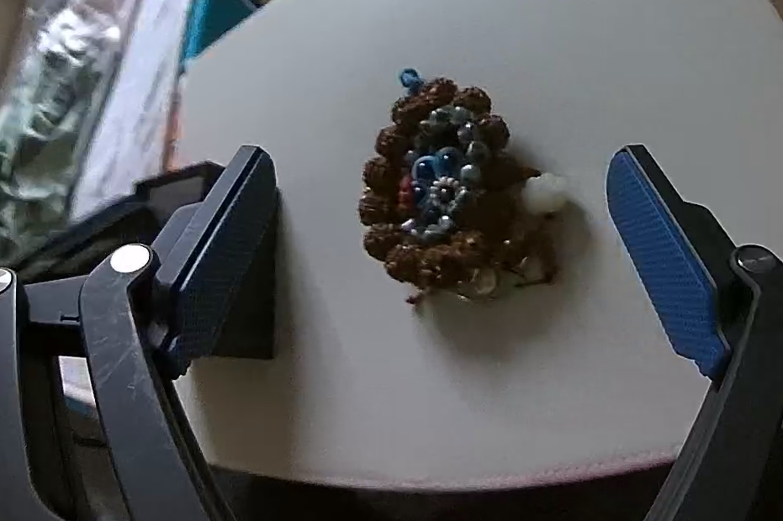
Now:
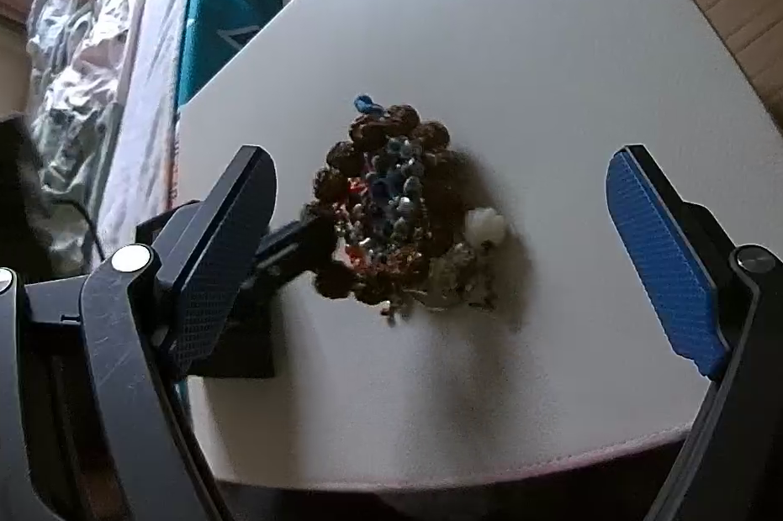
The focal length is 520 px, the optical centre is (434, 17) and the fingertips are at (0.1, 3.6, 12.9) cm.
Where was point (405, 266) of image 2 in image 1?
[465, 247]
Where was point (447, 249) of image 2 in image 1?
[502, 228]
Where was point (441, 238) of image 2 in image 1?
[497, 215]
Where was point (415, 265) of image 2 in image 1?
[475, 245]
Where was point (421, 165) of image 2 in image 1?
[478, 130]
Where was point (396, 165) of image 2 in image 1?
[455, 133]
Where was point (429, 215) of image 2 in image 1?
[487, 187]
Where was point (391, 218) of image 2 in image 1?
[436, 198]
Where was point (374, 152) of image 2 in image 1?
[426, 126]
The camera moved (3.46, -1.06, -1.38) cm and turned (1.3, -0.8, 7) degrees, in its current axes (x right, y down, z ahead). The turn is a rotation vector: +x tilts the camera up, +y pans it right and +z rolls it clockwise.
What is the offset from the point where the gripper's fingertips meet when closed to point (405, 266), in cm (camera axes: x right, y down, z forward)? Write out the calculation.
Same point in image 1: (465, 247)
Lens distortion: noticeable, but triangulation still works here
Corrected for the turn = (465, 247) rotated by (-1.3, 0.8, -7) degrees = (501, 256)
Disparity in x = 501 - 405 = 96 px
Pixels from centre = 501 - 434 = 67 px
Depth = (focal length * move right - pixels from centre * move ahead) / disparity = (520 * 3.46 - 67 * (-1.38)) / 96 = (1799.2 - (-92.46)) / 96 = 1891.66 / 96 = 19.7 cm
Right of the camera: about -1.2 cm
Down from the camera: about 10.3 cm
Offset = (right, down, depth) - fingertips = (-1.2, 10.3, 19.7) - (0.1, 3.6, 12.9) = (-1.3, 6.7, 6.8) cm
Between the fingers? no
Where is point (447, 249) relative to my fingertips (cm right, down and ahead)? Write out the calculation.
Same point in image 1: (502, 228)
Lens distortion: noticeable, but triangulation still works here
Corrected for the turn = (502, 228) rotated by (-1.3, 0.8, -7) degrees = (536, 232)
Disparity in x = 536 - 447 = 89 px
Pixels from centre = 536 - 434 = 102 px
Depth = (focal length * move right - pixels from centre * move ahead) / disparity = (520 * 3.46 - 102 * (-1.38)) / 89 = (1799.2 - (-140.76)) / 89 = 1939.96 / 89 = 21.8 cm
Right of the camera: about 0.6 cm
Down from the camera: about 10.5 cm
Offset = (right, down, depth) - fingertips = (0.6, 10.5, 21.8) - (0.1, 3.6, 12.9) = (0.5, 6.9, 8.9) cm
Between the fingers? no
